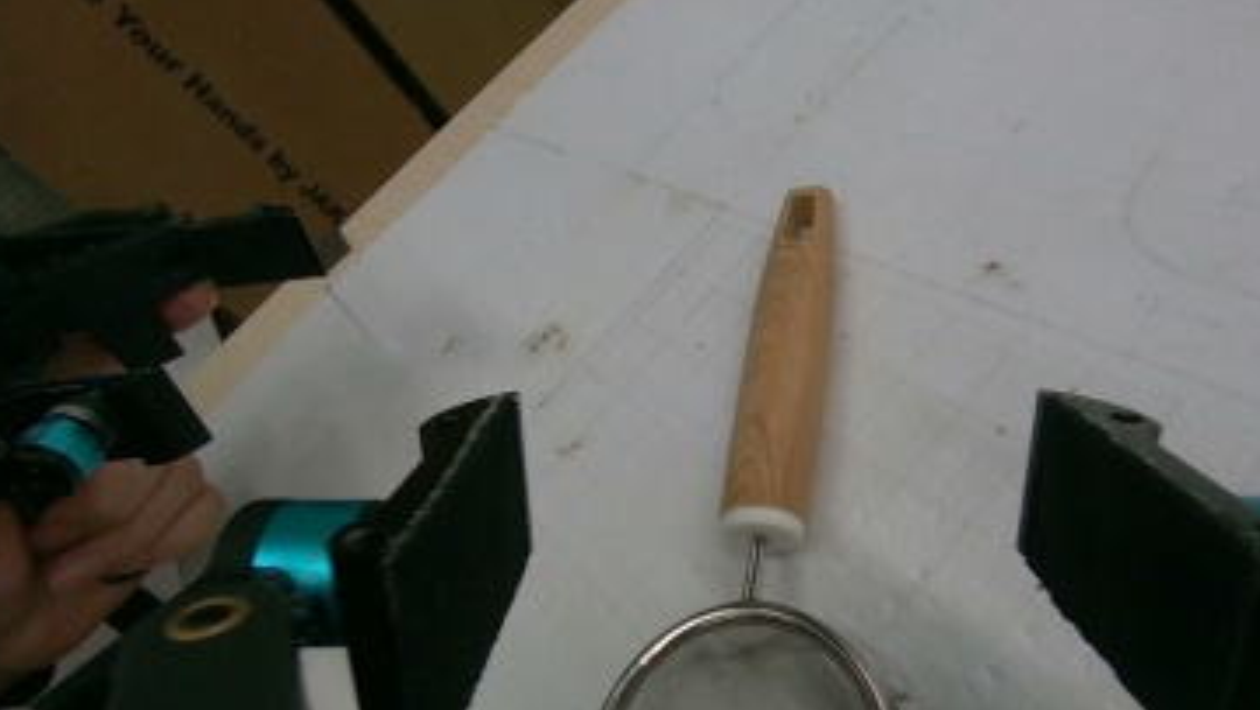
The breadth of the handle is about 2.2 centimeters.
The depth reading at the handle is 20.1 centimeters.
